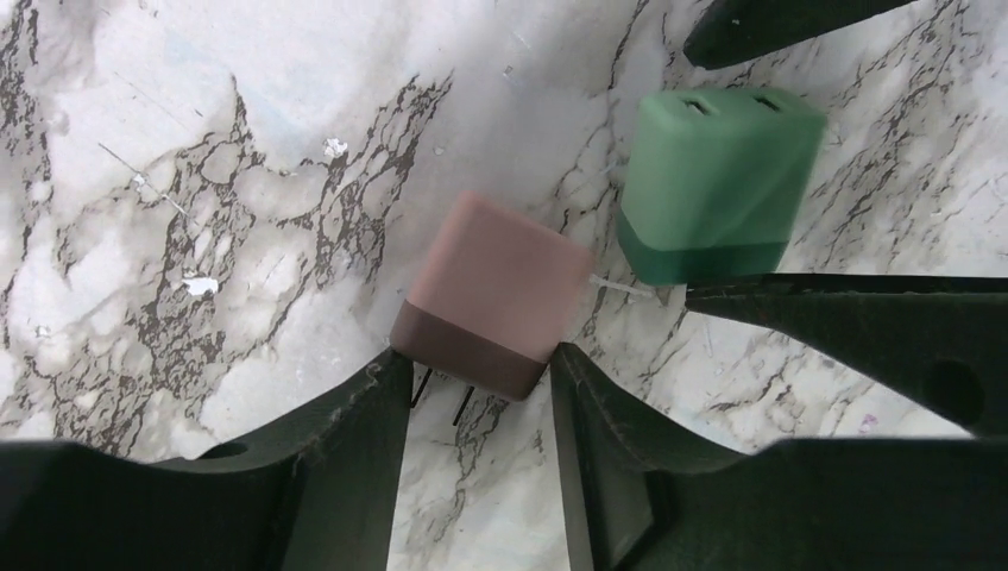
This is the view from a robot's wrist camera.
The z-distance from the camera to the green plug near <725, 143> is 11.6cm.
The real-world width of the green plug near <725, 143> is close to 4.2cm.
